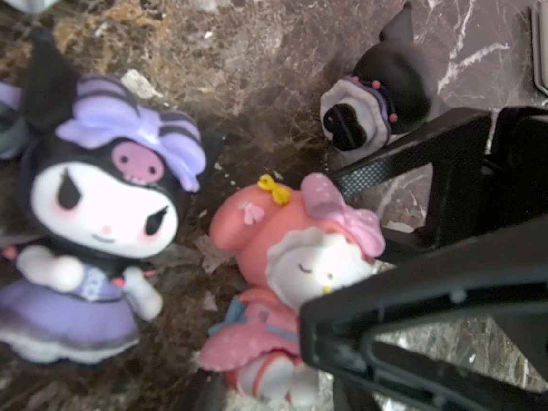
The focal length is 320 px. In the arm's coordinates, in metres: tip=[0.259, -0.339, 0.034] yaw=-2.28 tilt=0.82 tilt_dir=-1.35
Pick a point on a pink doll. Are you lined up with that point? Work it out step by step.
Pink doll: pixel (308, 244)
Spot straight below the gripper: (277, 375)
Error right in the picture ≈ -0.002 m
Error up in the picture ≈ 0.036 m
Picture right, in the arm's axes = (cos(yaw), sin(yaw)) = (cos(-2.28), sin(-2.28)) = (-0.651, -0.759)
Picture up, in the arm's axes = (-sin(yaw), cos(yaw)) = (0.759, -0.651)
Move = error right × picture right + error up × picture up = -0.002 × (-0.651, -0.759) + 0.036 × (0.759, -0.651) = (0.029, -0.022) m
Goal = tip + move = (0.259, -0.339) + (0.029, -0.022) = (0.288, -0.361) m
Distance to move = √(0.029² + (-0.022)²) = 0.036 m
Lined up (within 0.02 m)? 0.036 ≥ 0.02, so no
